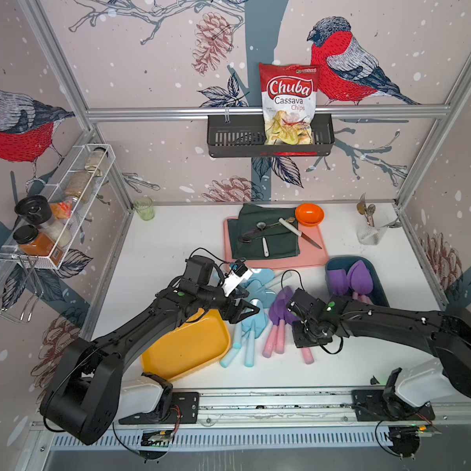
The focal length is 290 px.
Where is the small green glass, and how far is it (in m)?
(143, 205), 1.186 m
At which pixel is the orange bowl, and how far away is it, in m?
(306, 214), 1.131 m
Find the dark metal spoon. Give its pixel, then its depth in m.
(247, 237), 1.102 m
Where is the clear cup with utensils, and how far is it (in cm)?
(366, 232), 103.3 cm
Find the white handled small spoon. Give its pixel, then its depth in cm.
(265, 247), 107.3 cm
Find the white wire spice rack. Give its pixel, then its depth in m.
(59, 215), 0.696 m
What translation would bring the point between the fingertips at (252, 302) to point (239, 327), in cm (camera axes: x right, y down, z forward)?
-4.0, 8.8, 5.1
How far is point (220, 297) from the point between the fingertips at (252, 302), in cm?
11.8
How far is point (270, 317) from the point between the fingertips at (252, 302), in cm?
13.3
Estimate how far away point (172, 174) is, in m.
1.17
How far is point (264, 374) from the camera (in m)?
0.80
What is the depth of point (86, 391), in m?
0.41
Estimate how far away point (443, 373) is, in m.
0.46
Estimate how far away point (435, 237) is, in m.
1.06
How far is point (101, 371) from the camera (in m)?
0.41
